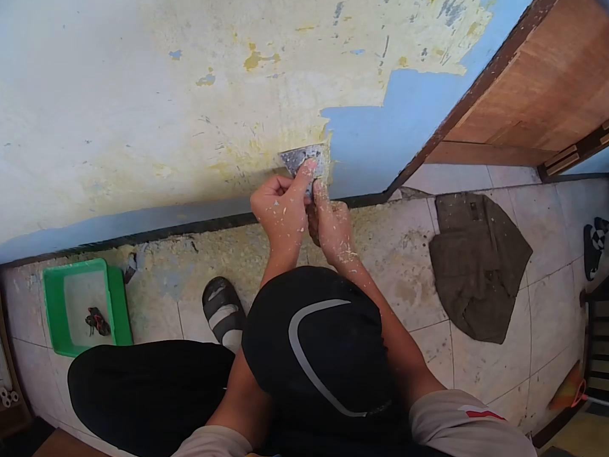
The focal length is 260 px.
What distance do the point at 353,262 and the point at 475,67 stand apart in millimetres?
325

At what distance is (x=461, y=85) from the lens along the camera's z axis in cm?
24.5

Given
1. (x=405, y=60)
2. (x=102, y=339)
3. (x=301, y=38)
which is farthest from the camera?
(x=102, y=339)

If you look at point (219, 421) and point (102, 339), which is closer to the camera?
point (219, 421)

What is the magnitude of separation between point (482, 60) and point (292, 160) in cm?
29.2

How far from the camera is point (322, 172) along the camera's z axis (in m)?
0.383

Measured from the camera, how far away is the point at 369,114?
30.3 cm

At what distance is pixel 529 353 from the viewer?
652mm

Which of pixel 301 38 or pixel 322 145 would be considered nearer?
pixel 301 38

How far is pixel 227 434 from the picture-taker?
0.228 meters

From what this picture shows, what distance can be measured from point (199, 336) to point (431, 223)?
78.0cm

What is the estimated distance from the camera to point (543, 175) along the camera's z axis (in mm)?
802

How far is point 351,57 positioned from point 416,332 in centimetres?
72.6

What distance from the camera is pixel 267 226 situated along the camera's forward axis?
37.2 cm

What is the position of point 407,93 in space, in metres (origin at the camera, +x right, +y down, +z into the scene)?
(0.121, -0.159, 0.262)

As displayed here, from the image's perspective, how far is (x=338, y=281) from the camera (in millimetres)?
250

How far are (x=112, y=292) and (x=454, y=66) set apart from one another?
0.892m

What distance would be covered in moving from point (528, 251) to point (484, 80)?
85.9cm

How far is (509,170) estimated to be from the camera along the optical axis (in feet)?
2.561

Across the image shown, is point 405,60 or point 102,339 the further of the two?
point 102,339

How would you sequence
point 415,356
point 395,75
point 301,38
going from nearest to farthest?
point 301,38 < point 395,75 < point 415,356

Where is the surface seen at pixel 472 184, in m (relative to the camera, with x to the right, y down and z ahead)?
(0.588, -0.155, 0.771)

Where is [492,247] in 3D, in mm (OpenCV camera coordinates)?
(641, 65, 722)
